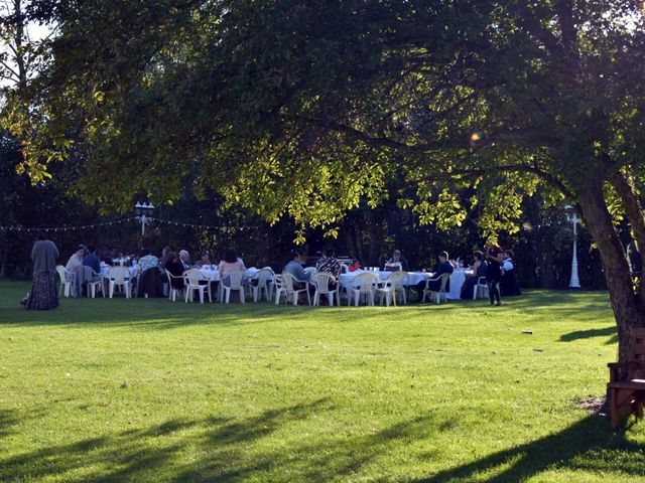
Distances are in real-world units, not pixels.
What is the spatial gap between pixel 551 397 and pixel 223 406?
320 cm

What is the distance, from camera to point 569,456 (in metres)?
6.98

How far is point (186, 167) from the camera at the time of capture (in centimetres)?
866

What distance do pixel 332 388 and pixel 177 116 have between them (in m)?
3.48

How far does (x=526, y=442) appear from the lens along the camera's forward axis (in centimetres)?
743

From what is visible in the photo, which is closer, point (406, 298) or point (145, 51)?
point (145, 51)

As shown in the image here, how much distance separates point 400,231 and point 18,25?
2860 centimetres

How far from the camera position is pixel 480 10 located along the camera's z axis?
7.77m

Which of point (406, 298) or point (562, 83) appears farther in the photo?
point (406, 298)

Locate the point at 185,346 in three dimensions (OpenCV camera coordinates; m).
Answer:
(-1.97, 1.52, 13.74)

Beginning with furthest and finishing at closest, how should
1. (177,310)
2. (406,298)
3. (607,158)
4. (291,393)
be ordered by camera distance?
(406,298)
(177,310)
(291,393)
(607,158)

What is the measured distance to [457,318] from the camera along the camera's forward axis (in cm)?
1964

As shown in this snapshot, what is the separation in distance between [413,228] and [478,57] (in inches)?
1141

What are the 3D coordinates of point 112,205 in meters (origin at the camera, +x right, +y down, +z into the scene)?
(-1.95, -0.33, 8.84)

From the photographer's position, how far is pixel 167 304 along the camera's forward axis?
2402 centimetres

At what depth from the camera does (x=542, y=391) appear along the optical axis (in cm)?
966

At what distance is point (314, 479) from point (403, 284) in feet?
62.7

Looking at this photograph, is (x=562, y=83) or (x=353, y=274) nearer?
(x=562, y=83)

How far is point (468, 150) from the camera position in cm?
830

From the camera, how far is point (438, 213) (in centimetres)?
1105

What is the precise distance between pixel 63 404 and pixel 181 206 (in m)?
29.3

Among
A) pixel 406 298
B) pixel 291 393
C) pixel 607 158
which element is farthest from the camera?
pixel 406 298

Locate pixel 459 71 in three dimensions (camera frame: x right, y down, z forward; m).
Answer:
(1.17, -1.46, 8.15)
